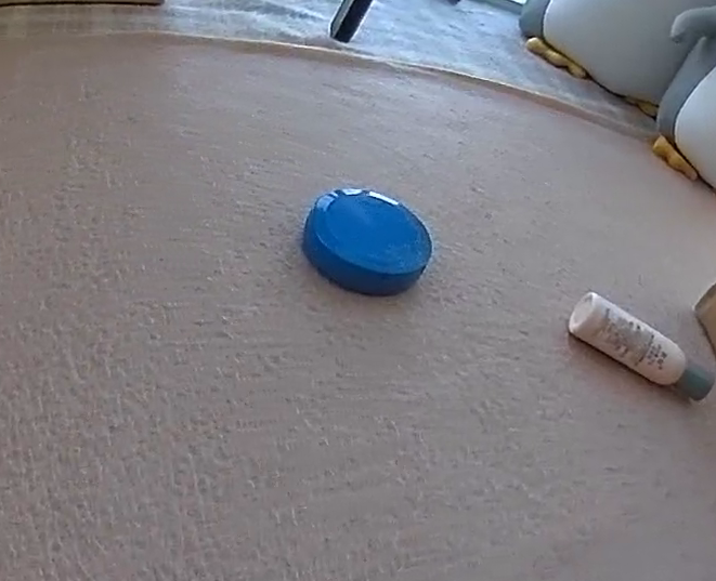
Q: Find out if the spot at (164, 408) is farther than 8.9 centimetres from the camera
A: yes
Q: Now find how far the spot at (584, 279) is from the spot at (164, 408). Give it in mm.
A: approximately 209 millimetres
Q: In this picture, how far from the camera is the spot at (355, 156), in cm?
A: approximately 31.6 centimetres
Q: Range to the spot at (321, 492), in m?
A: approximately 0.190 metres
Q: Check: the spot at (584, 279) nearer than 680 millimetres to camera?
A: yes
